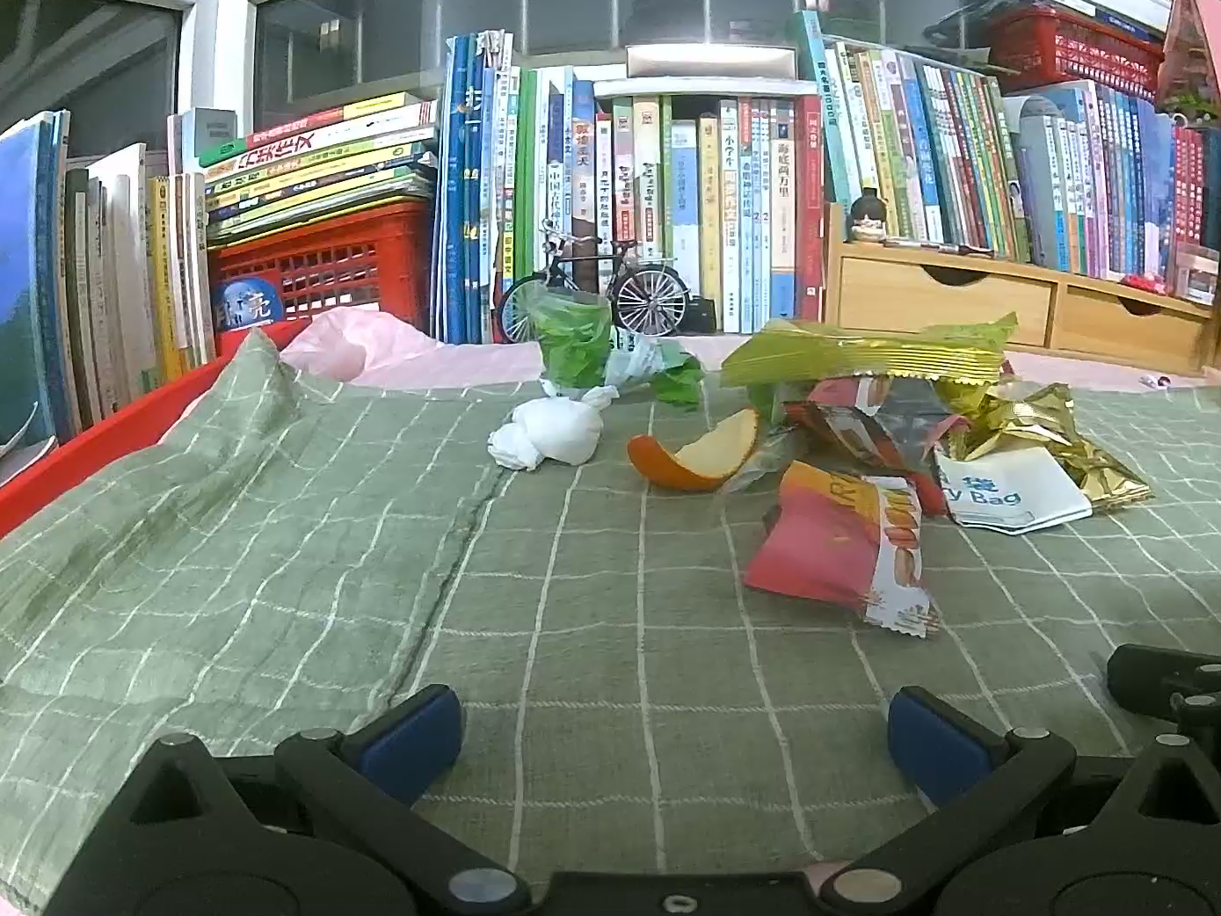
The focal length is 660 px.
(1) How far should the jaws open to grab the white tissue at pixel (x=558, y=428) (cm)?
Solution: 2.9 cm
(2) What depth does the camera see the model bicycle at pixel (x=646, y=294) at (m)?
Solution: 0.568 m
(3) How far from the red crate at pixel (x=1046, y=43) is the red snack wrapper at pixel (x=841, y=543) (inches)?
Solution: 28.1 in
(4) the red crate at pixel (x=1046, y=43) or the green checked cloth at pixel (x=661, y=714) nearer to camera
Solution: the green checked cloth
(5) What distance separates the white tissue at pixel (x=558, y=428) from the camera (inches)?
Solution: 10.7 in
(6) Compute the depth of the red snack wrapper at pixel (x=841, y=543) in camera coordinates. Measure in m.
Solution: 0.190 m
